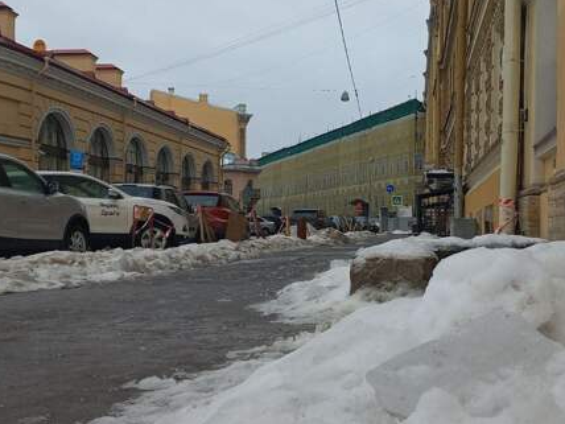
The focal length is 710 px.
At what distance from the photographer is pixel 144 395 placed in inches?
127

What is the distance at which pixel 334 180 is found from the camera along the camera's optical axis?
261 feet

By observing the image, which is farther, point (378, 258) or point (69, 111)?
point (69, 111)

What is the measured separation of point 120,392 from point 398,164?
215 ft

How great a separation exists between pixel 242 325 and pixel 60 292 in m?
2.88

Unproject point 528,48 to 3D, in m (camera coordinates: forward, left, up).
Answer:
(11.05, -3.82, 2.54)

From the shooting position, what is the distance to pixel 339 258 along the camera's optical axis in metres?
13.3

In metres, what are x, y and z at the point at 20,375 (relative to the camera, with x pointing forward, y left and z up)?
(3.63, 1.36, -0.85)

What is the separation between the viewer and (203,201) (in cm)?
1915

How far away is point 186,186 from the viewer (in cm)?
3657

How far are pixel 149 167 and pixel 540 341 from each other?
94.8ft

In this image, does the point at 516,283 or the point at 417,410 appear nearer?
the point at 417,410

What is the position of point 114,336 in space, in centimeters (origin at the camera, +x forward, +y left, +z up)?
(473, 113, -84)

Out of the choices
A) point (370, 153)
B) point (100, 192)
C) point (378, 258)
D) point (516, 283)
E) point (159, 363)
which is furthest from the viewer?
point (370, 153)

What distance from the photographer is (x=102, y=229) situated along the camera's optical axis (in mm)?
12273

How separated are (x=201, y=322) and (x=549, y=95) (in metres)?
6.87

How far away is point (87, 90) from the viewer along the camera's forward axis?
80.3 feet

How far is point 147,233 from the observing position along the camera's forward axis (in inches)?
532

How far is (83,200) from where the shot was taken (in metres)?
12.2

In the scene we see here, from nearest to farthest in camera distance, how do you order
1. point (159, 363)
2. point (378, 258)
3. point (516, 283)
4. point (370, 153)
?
point (516, 283)
point (159, 363)
point (378, 258)
point (370, 153)

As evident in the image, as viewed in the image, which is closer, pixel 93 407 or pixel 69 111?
pixel 93 407

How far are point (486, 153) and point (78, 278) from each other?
378 inches

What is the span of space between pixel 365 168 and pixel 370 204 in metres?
4.28
